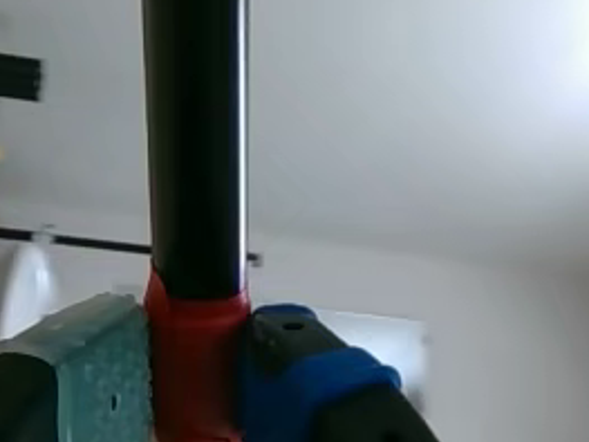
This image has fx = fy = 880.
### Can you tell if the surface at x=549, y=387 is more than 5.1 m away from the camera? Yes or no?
No

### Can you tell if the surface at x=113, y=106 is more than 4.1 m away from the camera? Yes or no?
No

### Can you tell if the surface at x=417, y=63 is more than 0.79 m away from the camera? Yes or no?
Yes

